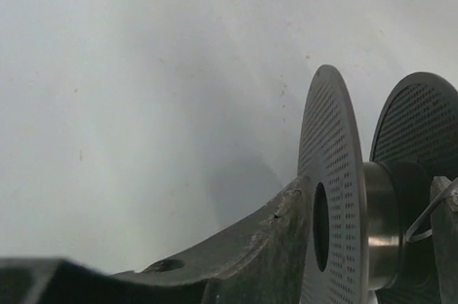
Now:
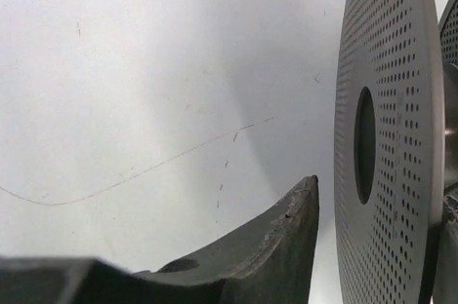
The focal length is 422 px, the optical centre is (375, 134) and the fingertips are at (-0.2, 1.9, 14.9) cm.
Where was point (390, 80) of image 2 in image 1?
[334, 172]
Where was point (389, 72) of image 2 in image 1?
[333, 167]
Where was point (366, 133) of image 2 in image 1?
[322, 218]
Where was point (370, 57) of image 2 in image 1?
[322, 159]
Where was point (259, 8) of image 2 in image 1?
[231, 131]
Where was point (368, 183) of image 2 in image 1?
[325, 254]
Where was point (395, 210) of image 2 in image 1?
[344, 273]
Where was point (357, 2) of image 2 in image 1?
[311, 123]
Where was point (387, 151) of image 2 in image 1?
[336, 228]
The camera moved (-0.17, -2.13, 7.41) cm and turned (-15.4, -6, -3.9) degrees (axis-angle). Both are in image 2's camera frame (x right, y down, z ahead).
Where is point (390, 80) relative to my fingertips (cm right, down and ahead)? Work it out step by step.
In image 1: (334, 172)
Lens distortion: small
With the camera's turn undone = (334, 172) rotated by (15.4, 6, 3.9) degrees = (380, 56)
Parallax in y = 56 - 80 = -24 px
Pixels from centre = 56 - 134 = -78 px
Depth = (focal length * move down - pixels from centre * move ahead) / parallax = (422 * (-2.13) - (-78) * 7.41) / (-24) = (-898.86 - (-577.98)) / (-24) = -320.88 / (-24) = 13.4 cm
Right of the camera = (x - centre x) * depth / focal length = (390 - 375) * 13.4 / 422 = 0.5 cm
Down from the camera = (y - centre y) * depth / focal length = (80 - 134) * 13.4 / 422 = -1.7 cm
Offset = (right, down, depth) - fingertips = (0.5, -1.7, 13.4) - (-0.2, 1.9, 14.9) = (0.7, -3.6, -1.5) cm
Is that point where the fingertips would close? no
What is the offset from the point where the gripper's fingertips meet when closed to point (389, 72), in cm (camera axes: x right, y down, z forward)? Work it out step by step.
In image 1: (333, 167)
Lens distortion: small
With the camera's turn undone = (333, 167) rotated by (15.4, 6, 3.9) degrees = (379, 51)
Parallax in y = 51 - 72 = -21 px
Pixels from centre = 51 - 134 = -83 px
Depth = (focal length * move down - pixels from centre * move ahead) / parallax = (422 * (-2.13) - (-83) * 7.41) / (-21) = (-898.86 - (-615.03)) / (-21) = -283.83 / (-21) = 13.5 cm
Right of the camera = (x - centre x) * depth / focal length = (389 - 375) * 13.5 / 422 = 0.4 cm
Down from the camera = (y - centre y) * depth / focal length = (72 - 134) * 13.5 / 422 = -2.0 cm
Offset = (right, down, depth) - fingertips = (0.4, -2.0, 13.5) - (-0.2, 1.9, 14.9) = (0.6, -3.9, -1.4) cm
Is that point where the fingertips would close? no
